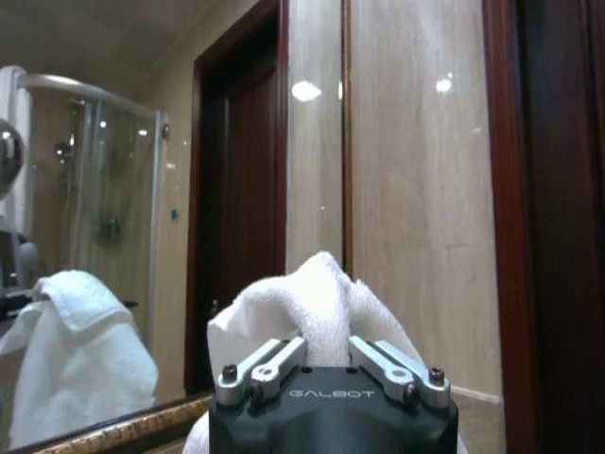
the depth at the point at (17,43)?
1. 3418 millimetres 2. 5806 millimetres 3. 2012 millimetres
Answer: 3. 2012 millimetres
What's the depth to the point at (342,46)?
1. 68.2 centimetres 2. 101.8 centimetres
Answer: 2. 101.8 centimetres
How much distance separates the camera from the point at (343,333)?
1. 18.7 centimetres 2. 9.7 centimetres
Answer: 1. 18.7 centimetres
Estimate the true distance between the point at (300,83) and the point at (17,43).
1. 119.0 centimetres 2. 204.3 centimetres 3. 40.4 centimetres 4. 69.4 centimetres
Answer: 2. 204.3 centimetres
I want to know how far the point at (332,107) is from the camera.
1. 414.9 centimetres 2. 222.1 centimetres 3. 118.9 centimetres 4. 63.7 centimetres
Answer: 3. 118.9 centimetres
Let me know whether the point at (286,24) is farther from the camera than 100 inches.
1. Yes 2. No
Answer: 2. No
